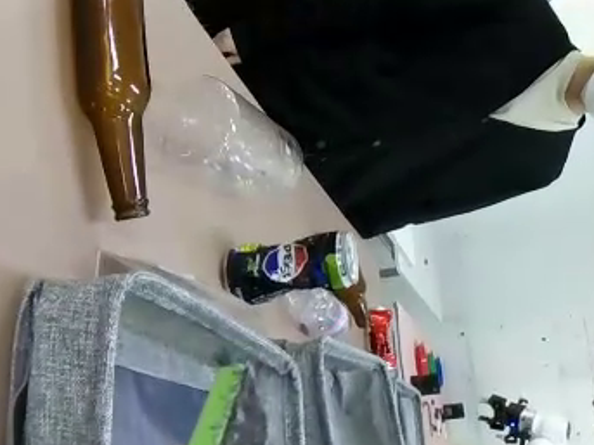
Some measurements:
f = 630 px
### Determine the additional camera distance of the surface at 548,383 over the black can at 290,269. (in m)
2.84

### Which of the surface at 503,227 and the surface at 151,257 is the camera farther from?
surface at 503,227

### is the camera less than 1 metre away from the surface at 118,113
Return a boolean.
true

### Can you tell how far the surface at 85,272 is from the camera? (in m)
0.42

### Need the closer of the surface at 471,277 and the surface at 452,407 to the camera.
surface at 452,407

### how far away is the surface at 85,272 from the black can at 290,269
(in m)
0.24

